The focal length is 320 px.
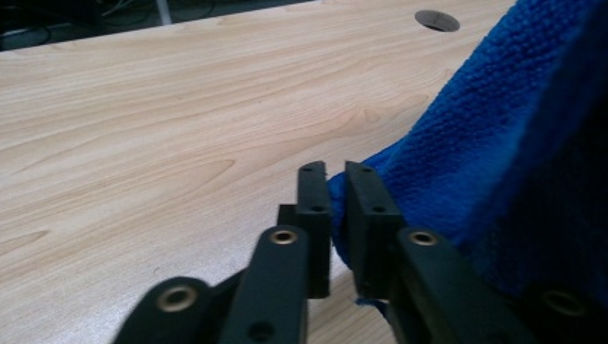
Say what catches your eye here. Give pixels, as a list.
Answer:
- blue cloth (496, 164)

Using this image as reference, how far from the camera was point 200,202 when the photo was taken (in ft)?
0.566

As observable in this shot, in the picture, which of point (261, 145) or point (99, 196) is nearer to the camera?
point (99, 196)

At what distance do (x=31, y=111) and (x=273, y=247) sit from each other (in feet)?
0.739

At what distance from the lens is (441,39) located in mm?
316

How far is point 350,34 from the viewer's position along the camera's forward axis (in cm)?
30.4

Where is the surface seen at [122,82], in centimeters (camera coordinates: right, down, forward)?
(-13.3, -6.6, 22.9)

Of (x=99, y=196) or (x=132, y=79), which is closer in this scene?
(x=99, y=196)

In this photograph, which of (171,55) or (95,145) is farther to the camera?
(171,55)

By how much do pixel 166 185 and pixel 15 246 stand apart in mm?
71

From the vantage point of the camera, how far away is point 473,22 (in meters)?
0.350

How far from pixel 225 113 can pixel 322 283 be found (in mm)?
165

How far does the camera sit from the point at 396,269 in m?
0.071

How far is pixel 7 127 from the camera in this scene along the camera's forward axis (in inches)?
7.56

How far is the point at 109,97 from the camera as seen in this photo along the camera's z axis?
0.217 meters

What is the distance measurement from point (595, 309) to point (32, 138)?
25.7 centimetres

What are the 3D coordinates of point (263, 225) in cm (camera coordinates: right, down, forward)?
(-2.2, 2.8, 16.7)

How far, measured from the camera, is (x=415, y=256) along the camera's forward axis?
0.063m
